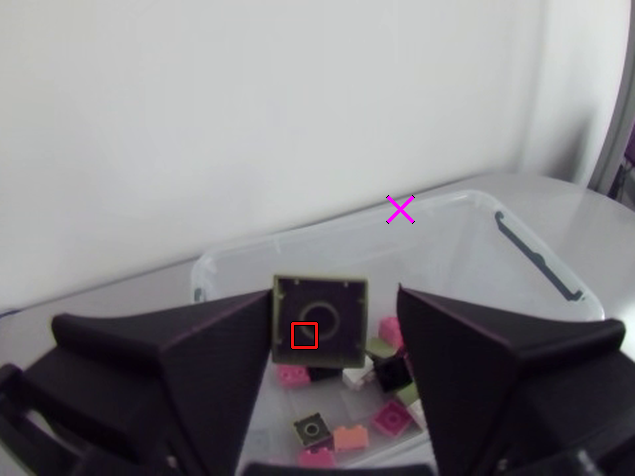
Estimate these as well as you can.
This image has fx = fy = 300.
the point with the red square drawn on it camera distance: 0.10 m
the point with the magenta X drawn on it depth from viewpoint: 0.25 m
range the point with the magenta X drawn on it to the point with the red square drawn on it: 0.18 m
